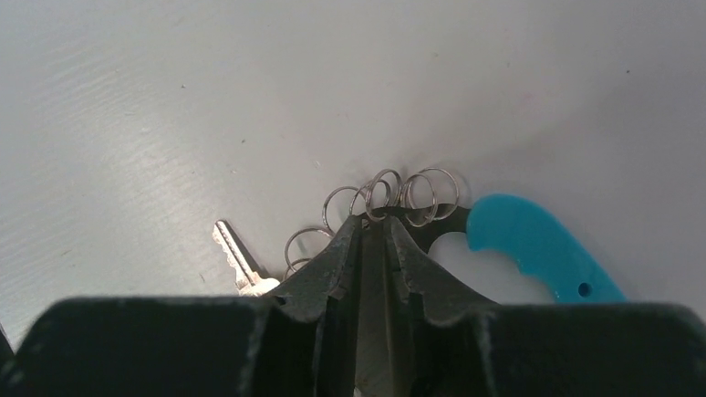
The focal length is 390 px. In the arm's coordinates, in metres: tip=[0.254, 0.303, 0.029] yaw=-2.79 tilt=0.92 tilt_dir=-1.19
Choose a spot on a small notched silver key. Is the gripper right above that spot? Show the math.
Small notched silver key: pixel (253, 285)
Spot straight below the gripper: (373, 219)
Gap right in the image: about -0.053 m
Gap up in the image: about -0.029 m
Image right, in the arm's axes = (cos(yaw), sin(yaw)) = (cos(-2.79), sin(-2.79)) = (-0.939, -0.344)
Image up, in the arm's axes = (-sin(yaw), cos(yaw)) = (0.344, -0.939)
Move = gap right * image right + gap up * image up = -0.053 * (-0.939, -0.344) + (-0.029) * (0.344, -0.939) = (0.040, 0.045) m
New position = tip + move = (0.254, 0.303) + (0.040, 0.045) = (0.294, 0.348) m
Distance to move = sqrt(0.040^2 + 0.045^2) = 0.060 m
Lined up (within 0.02 m)? 0.060 >= 0.02, so no
